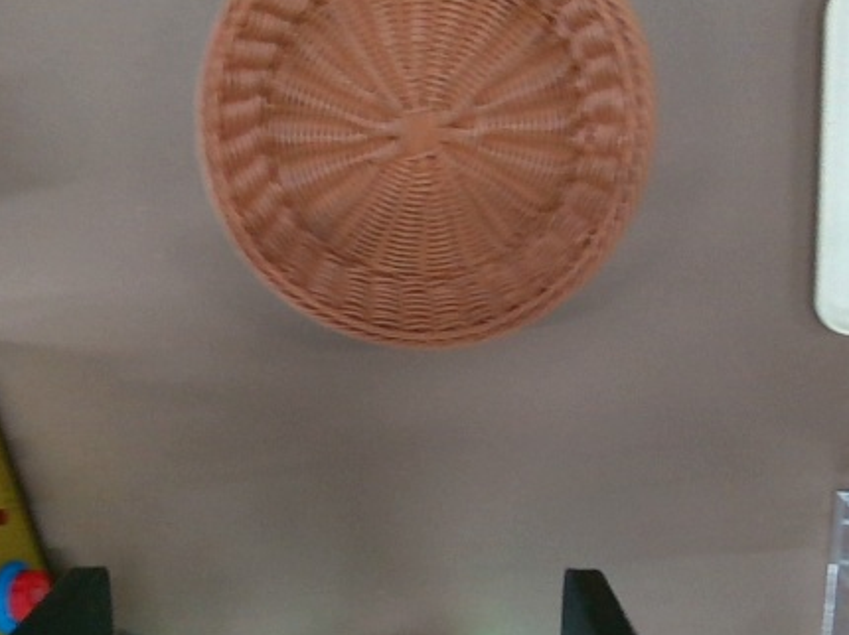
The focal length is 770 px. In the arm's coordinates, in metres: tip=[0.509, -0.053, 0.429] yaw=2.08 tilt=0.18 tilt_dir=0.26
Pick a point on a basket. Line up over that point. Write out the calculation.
Basket: pixel (425, 141)
Spot straight below the gripper: (405, 213)
Offset right in the picture ≈ 0.015 m
Offset up in the picture ≈ 0.051 m
Picture right, in the arm's axes = (cos(yaw), sin(yaw)) = (cos(2.08), sin(2.08)) = (-0.487, 0.873)
Picture up, in the arm's axes = (-sin(yaw), cos(yaw)) = (-0.873, -0.487)
Move = offset right × picture right + offset up × picture up = 0.015 × (-0.487, 0.873) + 0.051 × (-0.873, -0.487) = (-0.052, -0.012) m
Goal = tip + move = (0.509, -0.053) + (-0.052, -0.012) = (0.457, -0.065) m
Length of the move = √((-0.052)² + (-0.012)²) = 0.053 m
Lined up to begin with (within 0.02 m)? 0.053 ≥ 0.02, so no
